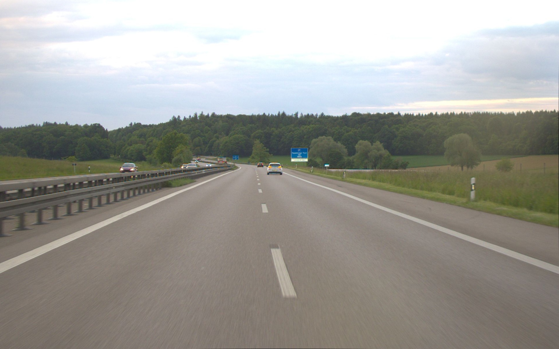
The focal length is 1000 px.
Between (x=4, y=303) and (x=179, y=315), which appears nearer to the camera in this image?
(x=179, y=315)

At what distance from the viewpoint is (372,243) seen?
17862 mm

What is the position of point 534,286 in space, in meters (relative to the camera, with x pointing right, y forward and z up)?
(3.16, 12.28, -1.41)

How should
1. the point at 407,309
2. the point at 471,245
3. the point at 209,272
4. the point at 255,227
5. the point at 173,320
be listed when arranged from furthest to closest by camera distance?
the point at 255,227 > the point at 471,245 > the point at 209,272 > the point at 407,309 > the point at 173,320

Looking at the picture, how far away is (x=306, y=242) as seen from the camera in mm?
18103

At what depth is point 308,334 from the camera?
28.7 feet

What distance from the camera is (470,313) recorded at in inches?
394

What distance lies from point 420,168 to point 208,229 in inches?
1781

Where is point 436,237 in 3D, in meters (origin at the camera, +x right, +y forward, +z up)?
(3.16, 19.82, -1.31)

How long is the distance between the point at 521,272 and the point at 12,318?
7347 millimetres

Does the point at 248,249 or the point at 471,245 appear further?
the point at 471,245

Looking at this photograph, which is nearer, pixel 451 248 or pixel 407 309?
pixel 407 309

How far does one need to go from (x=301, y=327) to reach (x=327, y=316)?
0.78 m

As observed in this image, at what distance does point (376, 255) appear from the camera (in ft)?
52.0

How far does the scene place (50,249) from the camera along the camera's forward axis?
16243mm

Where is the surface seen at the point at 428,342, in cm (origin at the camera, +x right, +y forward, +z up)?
(126, 833, -142)

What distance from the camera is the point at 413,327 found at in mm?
9137

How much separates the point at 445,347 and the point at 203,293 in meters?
3.78

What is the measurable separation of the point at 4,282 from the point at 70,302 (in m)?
1.99

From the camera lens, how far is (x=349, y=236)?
64.1 feet

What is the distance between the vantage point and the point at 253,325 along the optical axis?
30.1 ft

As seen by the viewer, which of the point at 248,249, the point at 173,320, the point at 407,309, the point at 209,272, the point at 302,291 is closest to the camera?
the point at 173,320

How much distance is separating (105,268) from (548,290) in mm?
5860
